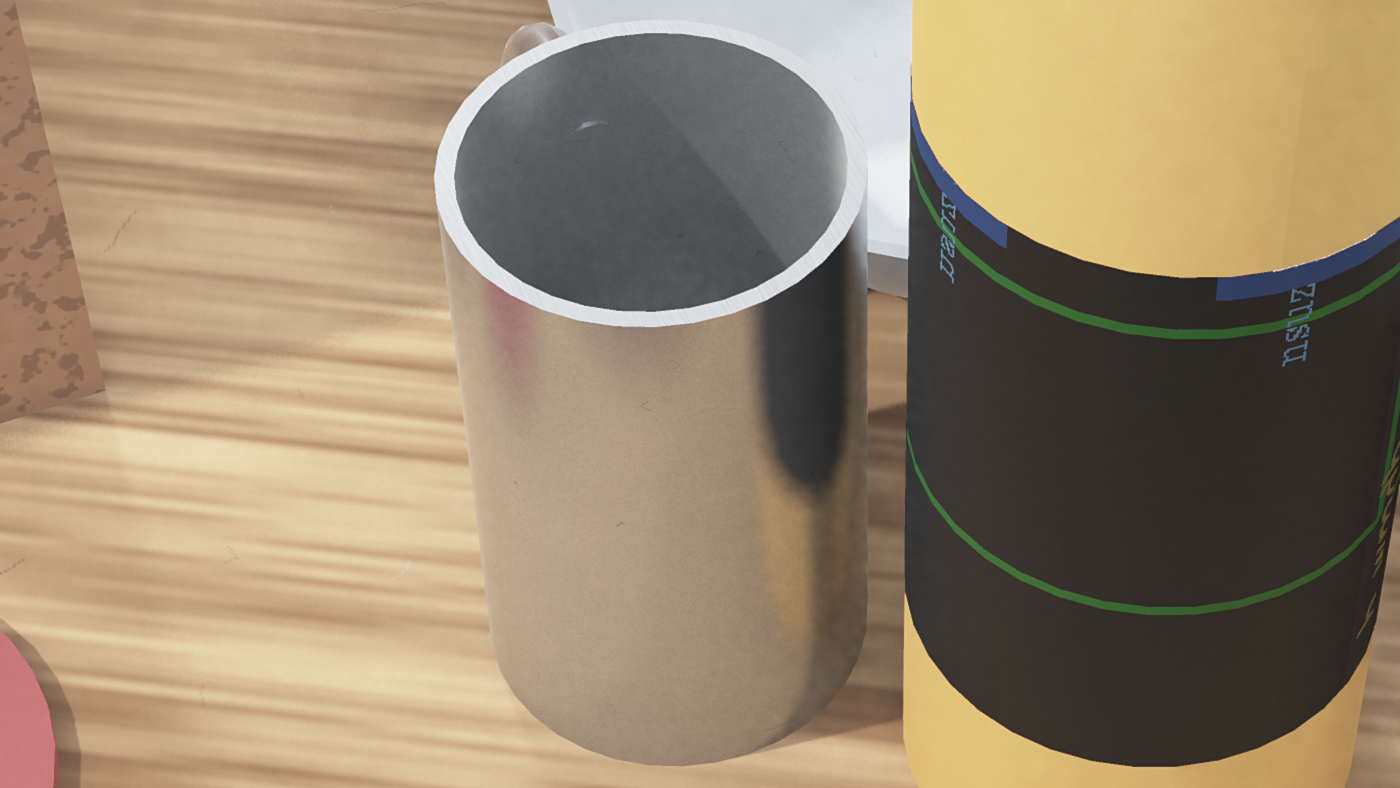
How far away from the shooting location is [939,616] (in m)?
0.57

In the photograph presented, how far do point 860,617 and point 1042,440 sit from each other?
11.5 centimetres

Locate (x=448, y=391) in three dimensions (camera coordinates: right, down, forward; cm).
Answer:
(-4.6, 0.0, 67.3)

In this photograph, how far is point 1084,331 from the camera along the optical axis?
19.41 inches

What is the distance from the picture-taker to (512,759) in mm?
617

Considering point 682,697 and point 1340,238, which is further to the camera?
point 682,697

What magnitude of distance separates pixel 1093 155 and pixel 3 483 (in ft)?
0.87

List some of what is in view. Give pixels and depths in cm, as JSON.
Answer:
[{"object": "mug", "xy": [669, 428], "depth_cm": 55.0}]

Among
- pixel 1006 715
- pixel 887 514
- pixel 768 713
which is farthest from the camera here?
pixel 887 514

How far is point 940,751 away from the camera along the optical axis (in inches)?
23.29

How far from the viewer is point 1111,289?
1.592ft

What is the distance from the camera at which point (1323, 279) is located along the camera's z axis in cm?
48.5

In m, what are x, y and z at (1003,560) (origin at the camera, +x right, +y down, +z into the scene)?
(0.045, 0.025, 0.539)

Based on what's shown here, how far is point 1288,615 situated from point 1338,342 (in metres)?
0.06

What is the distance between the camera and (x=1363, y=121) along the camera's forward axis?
466 millimetres

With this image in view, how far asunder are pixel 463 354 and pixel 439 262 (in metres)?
0.13

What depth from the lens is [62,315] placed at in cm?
65.8

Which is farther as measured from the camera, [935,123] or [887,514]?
[887,514]
